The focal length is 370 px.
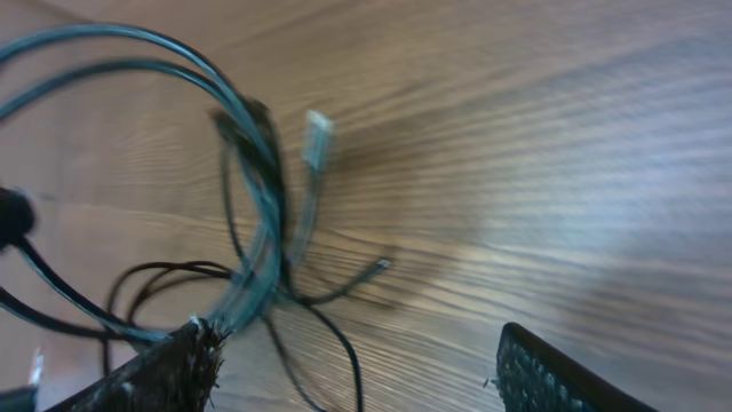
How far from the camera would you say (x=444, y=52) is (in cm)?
27.7

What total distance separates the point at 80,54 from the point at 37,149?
221 millimetres

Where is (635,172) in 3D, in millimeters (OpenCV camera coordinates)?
(150, -18, 202)

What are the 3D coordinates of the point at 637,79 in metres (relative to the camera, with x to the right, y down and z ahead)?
(0.153, -0.070, 0.205)

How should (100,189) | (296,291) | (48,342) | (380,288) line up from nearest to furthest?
(380,288) → (296,291) → (100,189) → (48,342)

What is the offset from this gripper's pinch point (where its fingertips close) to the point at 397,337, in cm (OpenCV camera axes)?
(2.6, 6.5, 18.5)

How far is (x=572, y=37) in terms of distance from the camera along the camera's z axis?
22.6 cm

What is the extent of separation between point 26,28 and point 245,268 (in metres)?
0.761

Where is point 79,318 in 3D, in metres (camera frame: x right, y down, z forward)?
(-0.510, 0.206, 0.661)

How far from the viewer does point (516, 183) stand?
0.238 metres

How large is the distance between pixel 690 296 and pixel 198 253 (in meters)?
0.450

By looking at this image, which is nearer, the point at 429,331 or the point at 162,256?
the point at 429,331

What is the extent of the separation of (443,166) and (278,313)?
212mm

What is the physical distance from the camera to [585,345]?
0.687 ft

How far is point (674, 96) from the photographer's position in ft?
0.638

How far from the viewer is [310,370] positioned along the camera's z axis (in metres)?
0.329

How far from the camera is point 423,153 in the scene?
0.280m

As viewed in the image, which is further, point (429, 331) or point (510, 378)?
point (429, 331)

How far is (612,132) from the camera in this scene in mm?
210

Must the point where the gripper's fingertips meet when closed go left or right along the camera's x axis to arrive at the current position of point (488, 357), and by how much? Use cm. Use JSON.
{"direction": "right", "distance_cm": 8.2}

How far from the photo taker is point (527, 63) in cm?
24.0

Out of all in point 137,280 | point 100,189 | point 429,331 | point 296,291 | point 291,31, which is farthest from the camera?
point 100,189

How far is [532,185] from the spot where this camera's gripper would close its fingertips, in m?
0.181

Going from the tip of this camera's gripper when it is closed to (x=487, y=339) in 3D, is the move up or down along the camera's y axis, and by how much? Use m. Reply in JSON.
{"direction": "down", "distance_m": 0.053}

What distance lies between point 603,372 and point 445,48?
0.764 feet

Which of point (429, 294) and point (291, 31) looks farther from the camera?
point (291, 31)

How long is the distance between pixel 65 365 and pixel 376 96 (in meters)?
0.779
